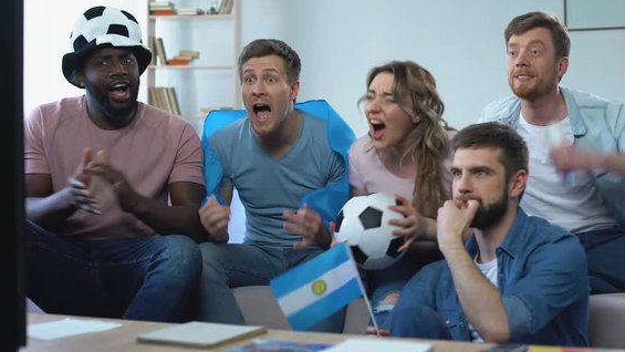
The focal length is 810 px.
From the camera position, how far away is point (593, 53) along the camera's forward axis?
5320mm

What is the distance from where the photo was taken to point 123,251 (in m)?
2.38

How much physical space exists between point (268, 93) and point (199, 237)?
0.54 metres

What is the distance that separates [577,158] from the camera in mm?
2032

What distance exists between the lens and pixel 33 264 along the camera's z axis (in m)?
2.33

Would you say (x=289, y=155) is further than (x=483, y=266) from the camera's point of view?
Yes

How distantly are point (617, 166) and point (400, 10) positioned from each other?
3708 mm

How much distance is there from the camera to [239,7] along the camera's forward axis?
225 inches

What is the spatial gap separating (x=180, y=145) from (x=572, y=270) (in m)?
1.35

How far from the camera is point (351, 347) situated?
3.64 feet

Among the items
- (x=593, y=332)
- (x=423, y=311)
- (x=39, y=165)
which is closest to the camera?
(x=423, y=311)

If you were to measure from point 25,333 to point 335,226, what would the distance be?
163cm

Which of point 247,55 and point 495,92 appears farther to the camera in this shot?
point 495,92

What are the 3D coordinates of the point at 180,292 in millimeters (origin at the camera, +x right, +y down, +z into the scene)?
(-356, 315, 2192)

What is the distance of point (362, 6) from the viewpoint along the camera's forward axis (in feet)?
18.8

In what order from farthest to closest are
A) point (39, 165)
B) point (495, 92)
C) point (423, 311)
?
point (495, 92)
point (39, 165)
point (423, 311)

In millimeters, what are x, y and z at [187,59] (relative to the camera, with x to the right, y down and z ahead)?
(-884, -826, 5719)

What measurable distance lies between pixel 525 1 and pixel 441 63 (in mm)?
693

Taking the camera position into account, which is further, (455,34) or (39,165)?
(455,34)

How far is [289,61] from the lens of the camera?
9.13 feet

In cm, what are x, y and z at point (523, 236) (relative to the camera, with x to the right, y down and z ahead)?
(49, 14, 187)

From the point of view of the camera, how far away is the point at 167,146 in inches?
103

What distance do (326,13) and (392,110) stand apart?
336 cm
